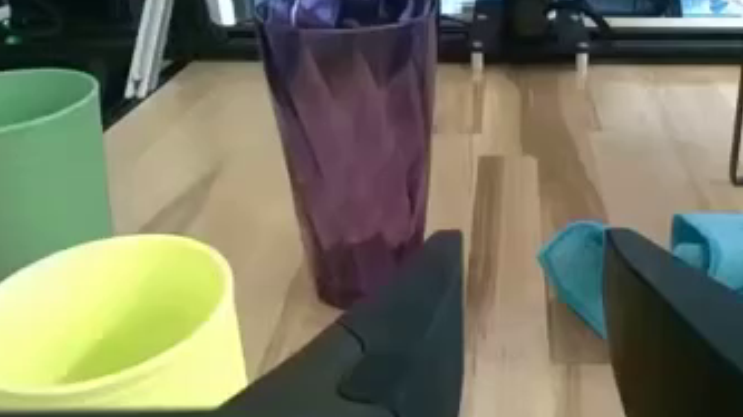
Q1. Would a sideways shift to the camera's right take the gripper toward or away from the green cup?
A1. Away from.

Q2. Reading the picture downward from its upper edge, which comes last, the mug or the green cup?
A2. The mug.

Q3. Suppose the gripper picks items starting from the bottom of the frame and working up. Which of the tumbler or the mug does it pick second?
A3. The tumbler.

Q4. Approaching the green cup to sweep it over to the tumbler: come at it from the right or left, in camera terms?
A4. Left.

Q5. Using column numbers that increase to the right, is the column of the mug the bigger number compared with the tumbler?
A5. No.

Q6. If the centre marker had to be moved to sit on the mug, should the marker go right or left?
A6. Left.

